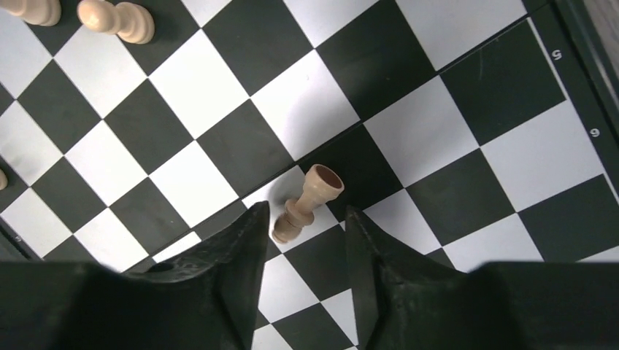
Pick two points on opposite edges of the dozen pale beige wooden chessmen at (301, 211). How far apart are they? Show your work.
Actual size ≈ 4.0 cm
Edges: (279, 242), (332, 171)
Apparent size = √((332 - 279)² + (242 - 171)²) = 89 px
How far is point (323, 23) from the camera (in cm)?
12.7
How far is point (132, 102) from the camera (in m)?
0.15
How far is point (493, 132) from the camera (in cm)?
13.0
